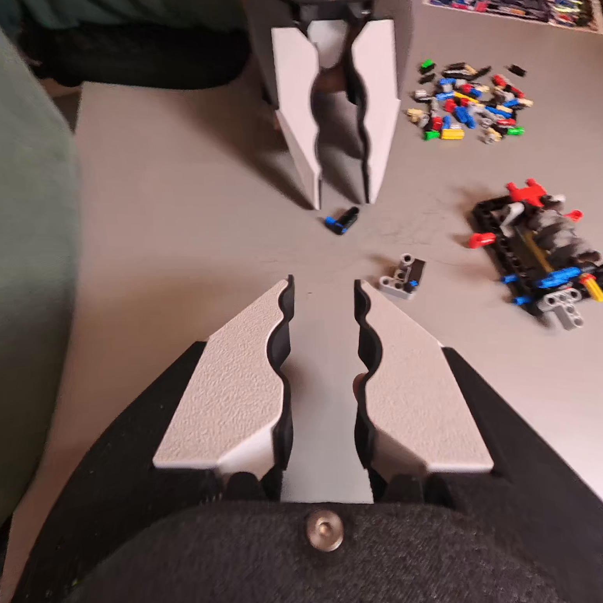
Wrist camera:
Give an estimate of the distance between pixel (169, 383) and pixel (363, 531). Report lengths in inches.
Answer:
~2.3 in
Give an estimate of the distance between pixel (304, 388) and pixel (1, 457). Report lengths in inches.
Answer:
~5.5 in
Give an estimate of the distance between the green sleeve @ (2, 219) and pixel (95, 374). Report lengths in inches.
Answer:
~3.6 in
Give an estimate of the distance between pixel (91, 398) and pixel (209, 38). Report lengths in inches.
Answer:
~12.6 in
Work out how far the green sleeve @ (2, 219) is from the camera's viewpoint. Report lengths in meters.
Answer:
~0.176 m
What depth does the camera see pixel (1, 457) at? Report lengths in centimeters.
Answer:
~15.0 cm
